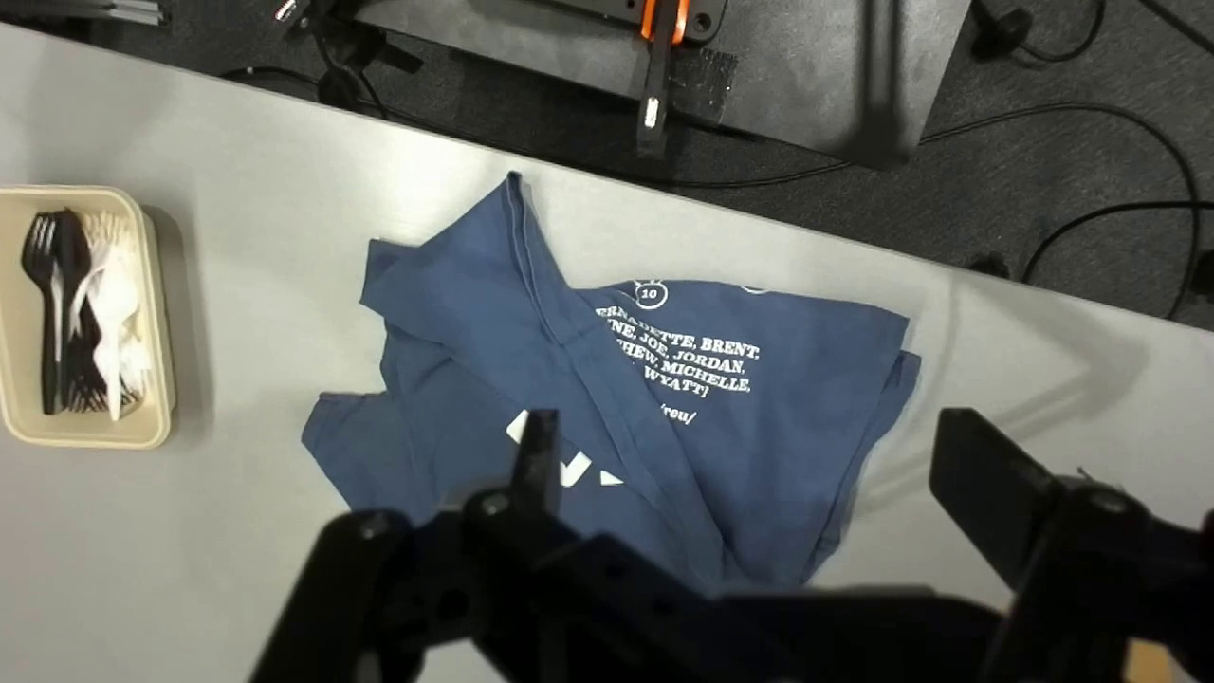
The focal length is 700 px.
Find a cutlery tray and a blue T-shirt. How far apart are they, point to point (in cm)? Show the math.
Cutlery tray: pixel (86, 429), depth ≈ 62.5 cm
Blue T-shirt: pixel (569, 379), depth ≈ 58.0 cm
Offset across the image ≈ 43.7 cm
Depth offset = 62.5 - 58.0 = 4.5 cm
Straight-line distance = √(offset across the image² + depth offset²) = √(43.7² + 4.5²) = 43.9 cm
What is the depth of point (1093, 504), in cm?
11.4
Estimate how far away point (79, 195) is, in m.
0.577
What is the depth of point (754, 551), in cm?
60.0
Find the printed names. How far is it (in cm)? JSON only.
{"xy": [688, 359], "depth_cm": 57.3}
